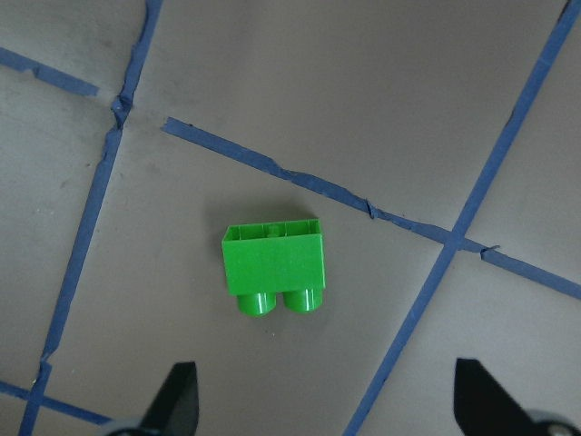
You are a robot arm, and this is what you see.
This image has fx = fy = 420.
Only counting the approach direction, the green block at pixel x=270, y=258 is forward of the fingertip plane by 4.2 in.
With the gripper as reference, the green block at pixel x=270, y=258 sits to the left.
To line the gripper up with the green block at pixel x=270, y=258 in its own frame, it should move 1.0 in to the left and 0.8 in up.
